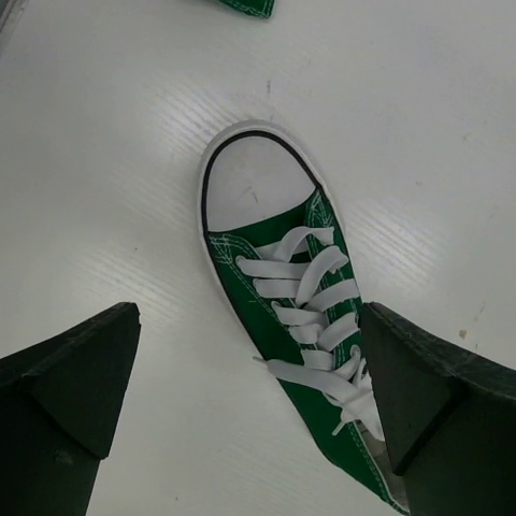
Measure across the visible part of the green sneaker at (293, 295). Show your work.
True size ≈ 24.2 cm
Endpoints: (233, 126), (359, 481)
Size in the image = √((359 − 233)² + (481 − 126)²) = 377 px
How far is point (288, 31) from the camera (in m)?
0.26
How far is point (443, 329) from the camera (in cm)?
31.5
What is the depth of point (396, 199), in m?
0.29
